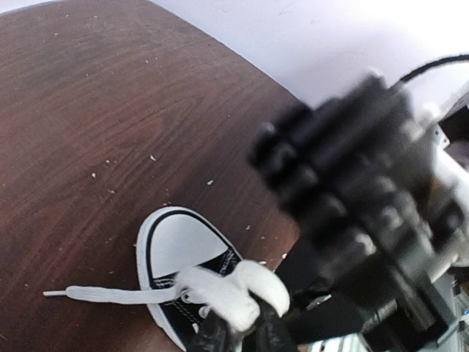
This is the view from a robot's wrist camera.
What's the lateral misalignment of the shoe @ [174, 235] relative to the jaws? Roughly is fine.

My estimate is 5 cm to the left.

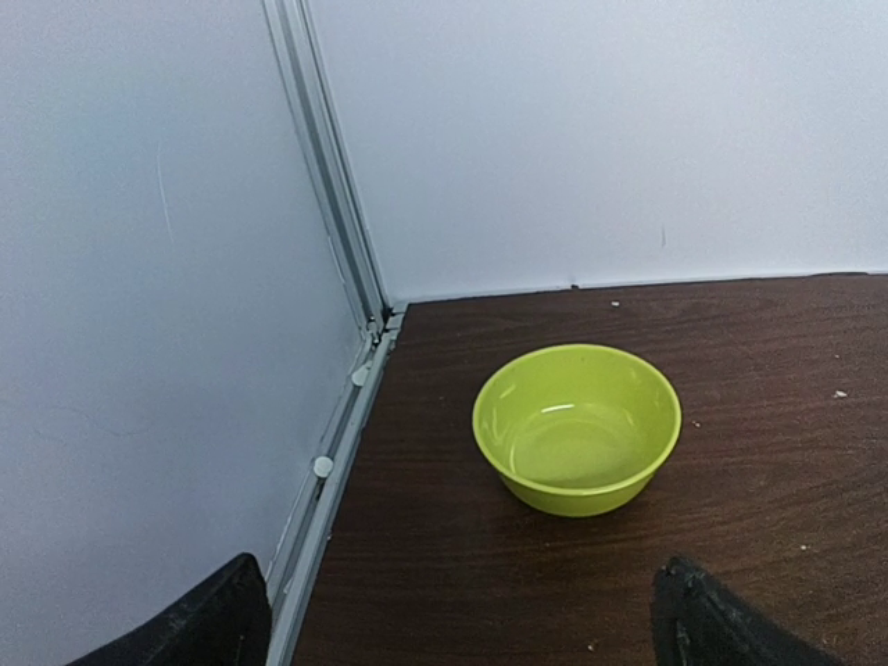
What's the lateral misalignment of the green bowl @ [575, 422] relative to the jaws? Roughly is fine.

My estimate is 7 cm to the right.

